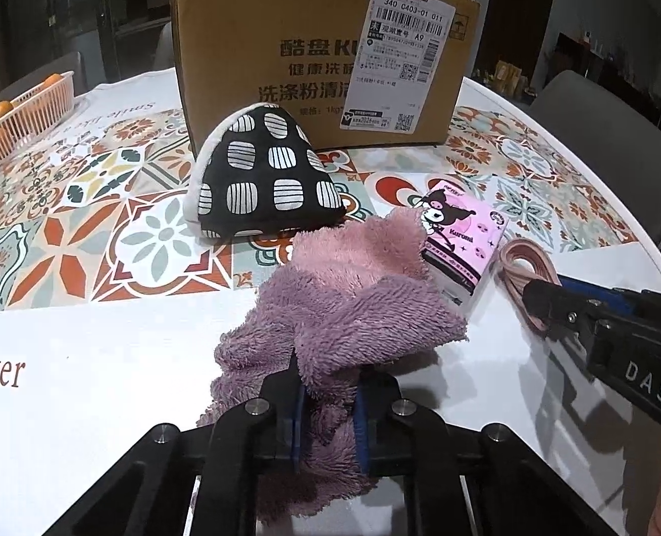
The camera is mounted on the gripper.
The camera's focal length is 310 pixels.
Between the spot at pixel (269, 400) and the spot at pixel (68, 334), which is further from where the shot was taken?
The spot at pixel (68, 334) is deeper.

How far is it from the spot at pixel (68, 334) over to the spot at pixel (564, 129) in millimeters? No need to be exact.
Looks like 679 millimeters.

Checking: how far is the spot at pixel (556, 238) from my camera right now in millimeters? No need to be exact.
Roughly 203 millimeters.

From the camera's viewpoint, is the spot at pixel (564, 129) closer in than the spot at pixel (331, 100)?
No

distance from camera to the spot at pixel (175, 155) in millimeters? No need to be exact.
The camera is 237 millimeters from the spot at pixel (175, 155).

From the camera's point of view, is the spot at pixel (561, 77) more than 800 millimeters away?
No

